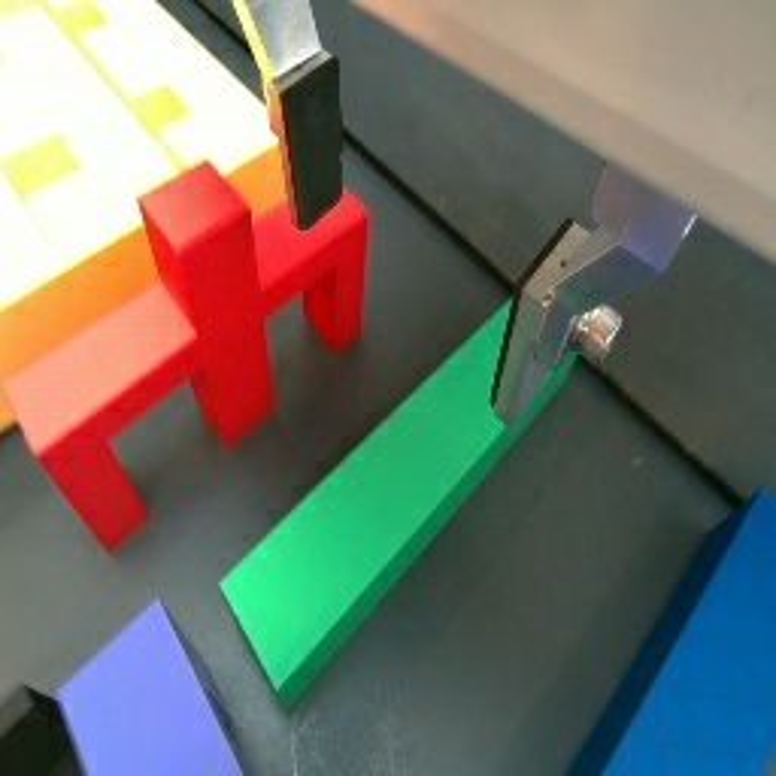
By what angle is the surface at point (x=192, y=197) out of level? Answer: ~0°
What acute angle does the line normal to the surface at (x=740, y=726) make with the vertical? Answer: ~2°
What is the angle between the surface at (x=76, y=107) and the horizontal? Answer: ~0°
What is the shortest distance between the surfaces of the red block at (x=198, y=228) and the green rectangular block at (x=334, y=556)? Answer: ~5.5 cm
